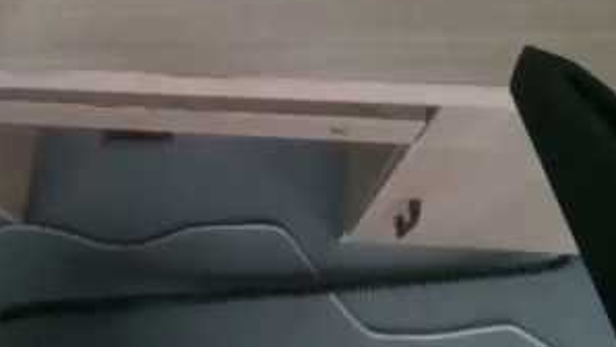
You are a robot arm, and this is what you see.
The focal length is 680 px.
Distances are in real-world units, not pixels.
distance from the point at 472,279 to the point at 430,306? around 7.7 cm
Need depth of the point at 15,329 from the camera. around 100.1 cm
Which is further into the scene, the point at 44,341 or the point at 21,1? the point at 44,341
What's the camera depth reading for the point at 430,306? around 107.2 cm
Checking: how far is the point at 21,1 from the point at 44,341? around 76.2 cm
